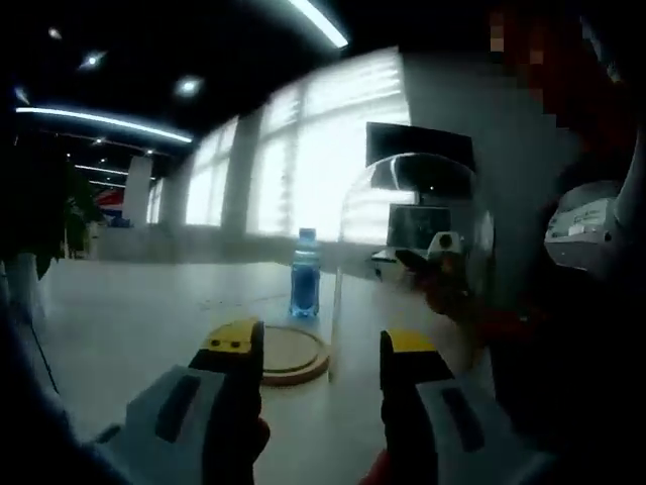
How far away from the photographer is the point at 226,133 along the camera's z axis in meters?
2.893

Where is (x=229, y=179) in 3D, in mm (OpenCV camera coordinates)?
(-1322, -758, 2617)

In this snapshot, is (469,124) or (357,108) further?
(357,108)

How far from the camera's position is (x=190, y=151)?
383.5 cm

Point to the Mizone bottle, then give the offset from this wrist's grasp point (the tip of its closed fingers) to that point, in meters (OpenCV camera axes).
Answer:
(305, 289), offset (-0.046, 0.071, 0.344)

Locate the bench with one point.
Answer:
(131, 323)

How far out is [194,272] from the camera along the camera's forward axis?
0.807 m

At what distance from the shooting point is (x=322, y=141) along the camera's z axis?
1.789 meters

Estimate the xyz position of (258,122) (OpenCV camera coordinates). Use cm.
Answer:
(-88.9, -146.5, 241.0)

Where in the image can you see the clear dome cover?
(409, 253)

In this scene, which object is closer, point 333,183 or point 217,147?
point 333,183

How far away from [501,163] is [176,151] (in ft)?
17.827

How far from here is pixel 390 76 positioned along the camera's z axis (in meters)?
1.430

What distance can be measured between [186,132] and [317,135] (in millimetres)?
3151

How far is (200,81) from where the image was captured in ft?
6.372

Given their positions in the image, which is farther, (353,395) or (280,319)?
(280,319)

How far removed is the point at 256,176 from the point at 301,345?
2.266m

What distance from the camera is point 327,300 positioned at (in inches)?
24.88

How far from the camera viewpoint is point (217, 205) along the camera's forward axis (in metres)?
2.720

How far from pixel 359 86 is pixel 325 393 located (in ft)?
6.948
